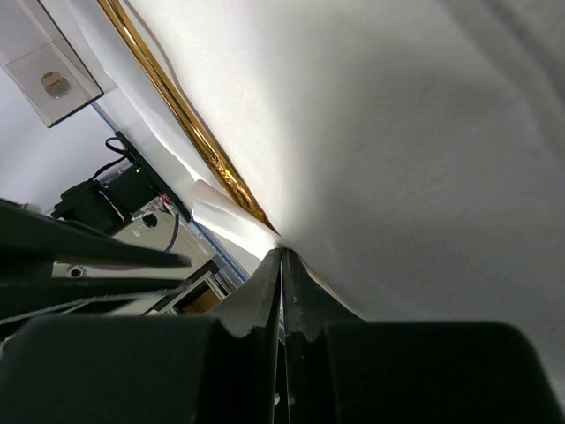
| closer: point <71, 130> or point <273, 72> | point <273, 72> |
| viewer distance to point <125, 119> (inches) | 15.5 |
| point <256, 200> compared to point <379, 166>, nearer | point <379, 166> |
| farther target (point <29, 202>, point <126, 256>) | point <29, 202> |
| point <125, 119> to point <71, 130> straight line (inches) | 17.7 |
